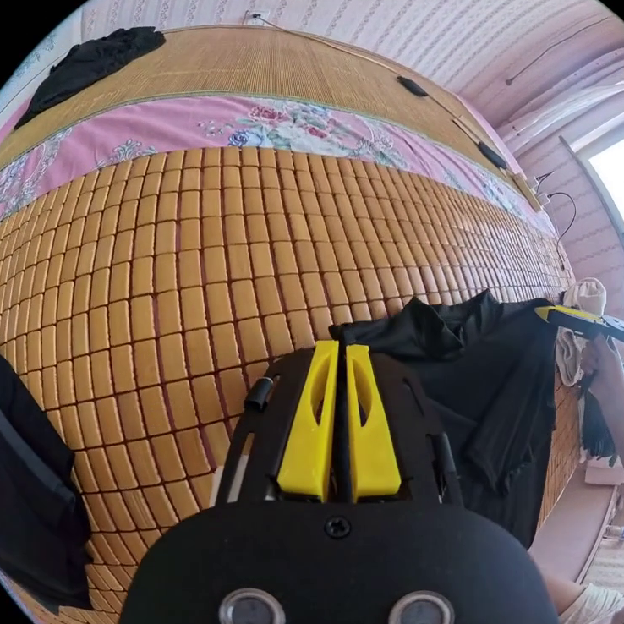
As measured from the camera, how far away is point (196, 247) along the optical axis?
0.250 meters

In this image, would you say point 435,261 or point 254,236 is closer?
point 254,236

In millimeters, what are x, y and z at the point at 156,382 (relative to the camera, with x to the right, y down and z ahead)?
(-151, 62, 196)

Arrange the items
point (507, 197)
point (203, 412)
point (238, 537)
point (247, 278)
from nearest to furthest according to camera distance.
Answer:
point (238, 537) < point (203, 412) < point (247, 278) < point (507, 197)

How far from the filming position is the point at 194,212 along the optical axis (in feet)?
0.861

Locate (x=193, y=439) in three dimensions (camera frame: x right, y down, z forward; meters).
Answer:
(-0.115, 0.114, 0.188)

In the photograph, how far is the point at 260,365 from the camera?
0.753 feet

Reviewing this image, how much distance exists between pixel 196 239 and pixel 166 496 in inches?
10.56

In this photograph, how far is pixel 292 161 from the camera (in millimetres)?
339

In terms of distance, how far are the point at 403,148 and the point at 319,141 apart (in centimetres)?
22.7

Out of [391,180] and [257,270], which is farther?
[391,180]

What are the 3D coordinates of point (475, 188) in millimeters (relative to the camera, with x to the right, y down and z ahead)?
(459, -378, 539)

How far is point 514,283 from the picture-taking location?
0.452m

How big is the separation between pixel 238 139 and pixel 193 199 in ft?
0.491

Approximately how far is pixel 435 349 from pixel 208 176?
0.392 m

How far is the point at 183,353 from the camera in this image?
0.212 metres

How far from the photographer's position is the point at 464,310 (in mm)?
325

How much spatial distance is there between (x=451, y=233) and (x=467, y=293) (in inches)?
5.10

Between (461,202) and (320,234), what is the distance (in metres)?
0.417

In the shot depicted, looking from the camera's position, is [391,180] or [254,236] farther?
[391,180]

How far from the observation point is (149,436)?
0.177 metres

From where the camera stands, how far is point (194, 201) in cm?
26.7

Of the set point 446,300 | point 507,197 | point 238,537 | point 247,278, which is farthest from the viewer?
point 507,197
